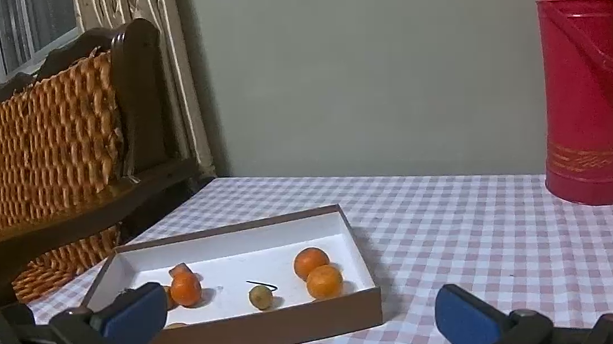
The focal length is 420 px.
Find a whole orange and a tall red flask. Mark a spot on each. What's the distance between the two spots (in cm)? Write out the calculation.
Whole orange: at (307, 259), depth ≈ 46.6 cm
Tall red flask: at (595, 38), depth ≈ 41.1 cm
Difference in the image plane ≈ 46.0 cm
Depth difference = 46.6 - 41.1 = 5.5 cm
Total distance = √(difference in the image plane² + depth difference²) = √(46.0² + 5.5²) = 46.3 cm
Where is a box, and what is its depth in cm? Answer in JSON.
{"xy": [230, 257], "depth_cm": 56.2}
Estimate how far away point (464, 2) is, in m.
0.61
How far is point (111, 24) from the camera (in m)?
0.87
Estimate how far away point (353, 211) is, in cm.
63.6
